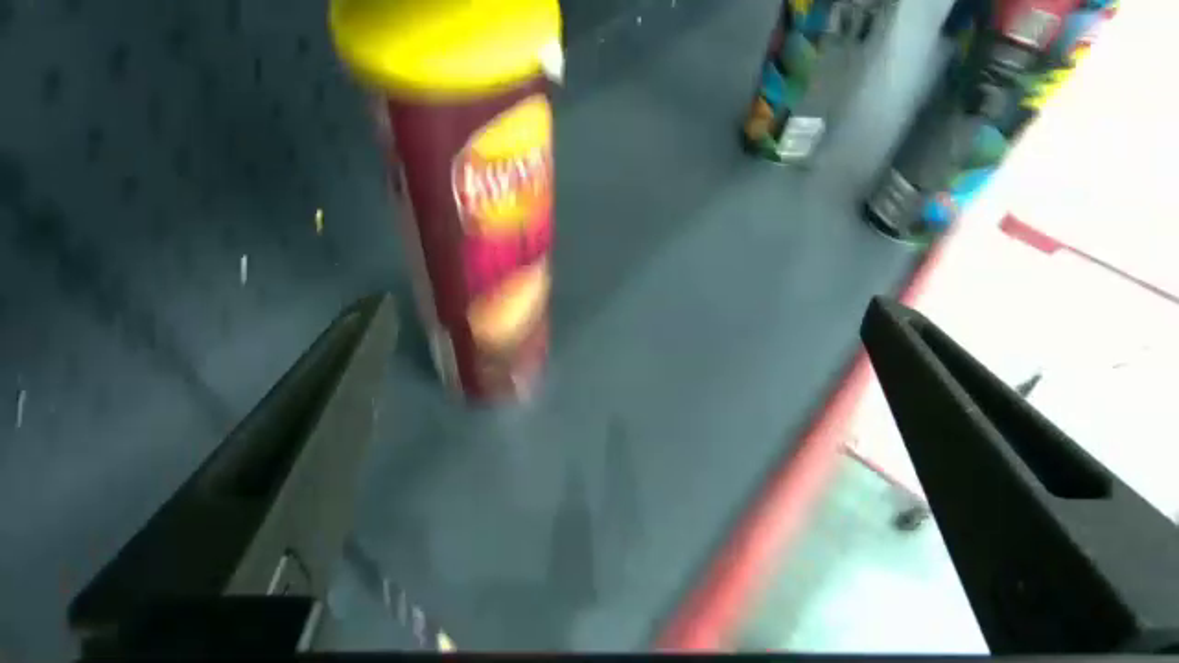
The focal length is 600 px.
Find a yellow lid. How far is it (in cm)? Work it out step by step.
Location: (424, 46)
Edges: (338, 48), (542, 48)
Apparent span = 542 - 338 = 204 px
Physical span ≈ 6.2 cm
Depth = focal length · physical span / apparent span = 600 · 6.2 / 204 = 18.2 cm
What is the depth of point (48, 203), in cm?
25.7
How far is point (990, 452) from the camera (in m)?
0.087
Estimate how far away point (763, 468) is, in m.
0.327
